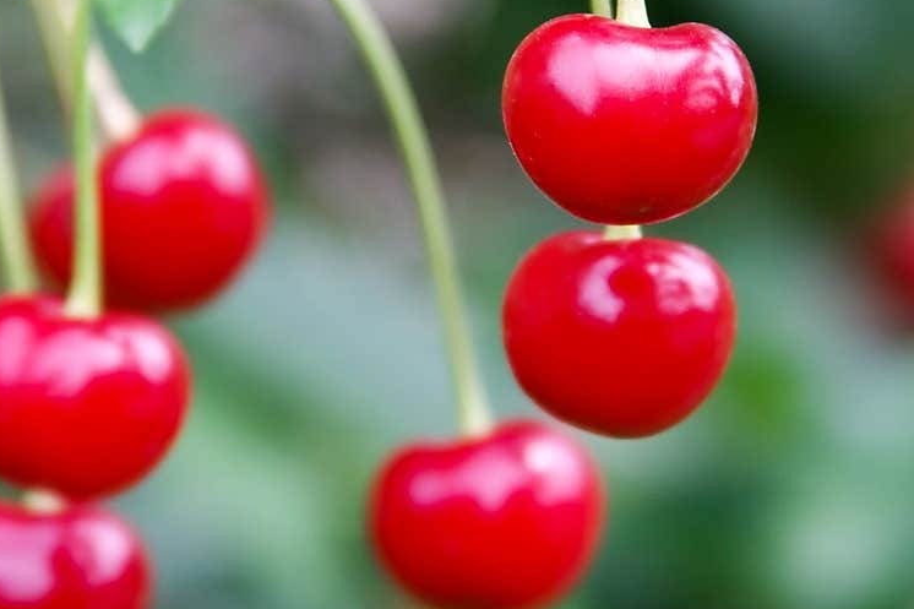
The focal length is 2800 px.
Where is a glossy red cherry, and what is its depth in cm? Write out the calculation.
Pixel: (629, 118)
Opposite edges: (502, 107), (755, 124)
Size in the image = sqrt((755 - 502)^2 + (124 - 107)^2) = 254 px
Physical size: about 1.8 cm
Distance = focal length * physical size / size in the image = 2800 * 1.8 / 254 = 19.8 cm
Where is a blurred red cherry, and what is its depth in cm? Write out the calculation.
Pixel: (163, 212)
Opposite edges: (39, 264), (260, 173)
Size in the image = sqrt((260 - 39)^2 + (264 - 173)^2) = 239 px
Physical size: about 2.2 cm
Distance = focal length * physical size / size in the image = 2800 * 2.2 / 239 = 25.8 cm
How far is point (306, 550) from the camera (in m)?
0.365
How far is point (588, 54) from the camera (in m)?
0.201
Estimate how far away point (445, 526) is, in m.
0.258
